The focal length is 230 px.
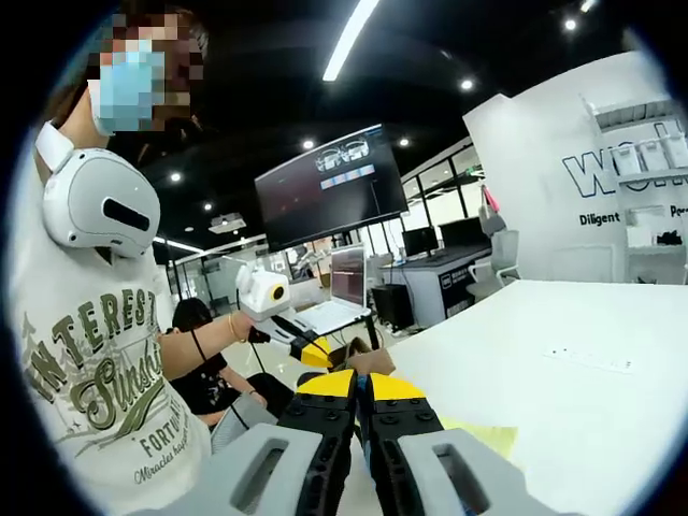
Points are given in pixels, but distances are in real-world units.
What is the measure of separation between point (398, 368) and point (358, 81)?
2.502m

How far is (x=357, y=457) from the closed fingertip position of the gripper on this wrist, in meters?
0.332

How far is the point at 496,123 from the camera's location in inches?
76.39

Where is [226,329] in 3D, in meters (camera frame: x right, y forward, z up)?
(-0.245, 0.363, -0.112)

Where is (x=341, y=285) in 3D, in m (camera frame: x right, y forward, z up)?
(-0.068, 0.957, -0.067)

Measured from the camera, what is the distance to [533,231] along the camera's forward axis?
2.013 m

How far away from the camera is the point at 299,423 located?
5.9 centimetres

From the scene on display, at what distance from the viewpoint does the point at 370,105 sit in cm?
222.6

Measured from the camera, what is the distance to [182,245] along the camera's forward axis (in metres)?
4.223

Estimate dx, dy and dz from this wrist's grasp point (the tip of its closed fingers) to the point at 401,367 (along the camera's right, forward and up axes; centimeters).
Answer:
(11.4, 47.2, -22.4)

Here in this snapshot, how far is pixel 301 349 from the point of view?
298 millimetres

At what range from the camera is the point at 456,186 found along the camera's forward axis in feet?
11.616

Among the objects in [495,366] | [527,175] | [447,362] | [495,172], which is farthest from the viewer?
[495,172]

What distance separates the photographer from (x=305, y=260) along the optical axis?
4634 mm

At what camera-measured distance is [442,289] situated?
2.230m

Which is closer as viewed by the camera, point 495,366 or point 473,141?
point 495,366

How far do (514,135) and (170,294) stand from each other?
24.338 feet

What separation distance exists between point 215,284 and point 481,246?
5.210 metres

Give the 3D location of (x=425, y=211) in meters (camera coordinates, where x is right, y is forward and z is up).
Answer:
(1.401, 4.458, 1.211)

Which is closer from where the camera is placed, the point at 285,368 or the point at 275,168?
the point at 275,168

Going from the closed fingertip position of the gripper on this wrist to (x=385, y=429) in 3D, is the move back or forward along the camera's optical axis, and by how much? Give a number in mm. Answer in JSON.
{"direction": "back", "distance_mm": 66}

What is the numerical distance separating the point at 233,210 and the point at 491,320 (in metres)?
4.919

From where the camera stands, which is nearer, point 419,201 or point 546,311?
point 546,311

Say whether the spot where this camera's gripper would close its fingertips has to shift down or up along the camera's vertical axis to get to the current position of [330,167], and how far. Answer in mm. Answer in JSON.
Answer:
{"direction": "up", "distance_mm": 432}

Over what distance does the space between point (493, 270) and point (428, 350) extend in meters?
1.905

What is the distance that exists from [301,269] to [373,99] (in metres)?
3.526

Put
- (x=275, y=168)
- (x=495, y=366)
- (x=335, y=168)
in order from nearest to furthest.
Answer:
(x=495, y=366) → (x=335, y=168) → (x=275, y=168)
